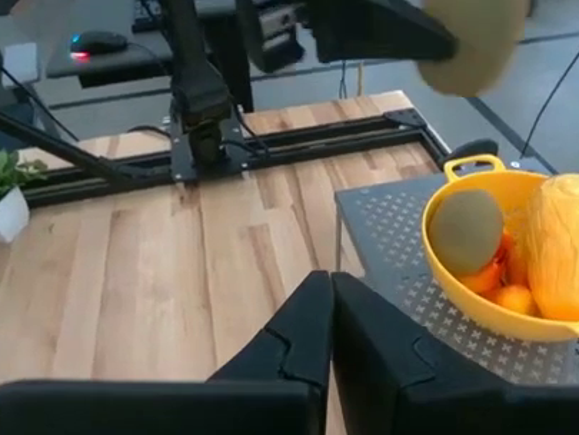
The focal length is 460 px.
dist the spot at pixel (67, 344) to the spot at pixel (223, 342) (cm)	18.7
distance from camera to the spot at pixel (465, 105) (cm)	255.5
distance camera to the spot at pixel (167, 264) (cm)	63.8
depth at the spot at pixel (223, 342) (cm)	54.1
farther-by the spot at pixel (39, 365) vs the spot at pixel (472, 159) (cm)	14.1
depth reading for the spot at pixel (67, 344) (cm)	55.2
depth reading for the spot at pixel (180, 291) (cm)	60.1
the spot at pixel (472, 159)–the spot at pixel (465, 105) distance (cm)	238.2
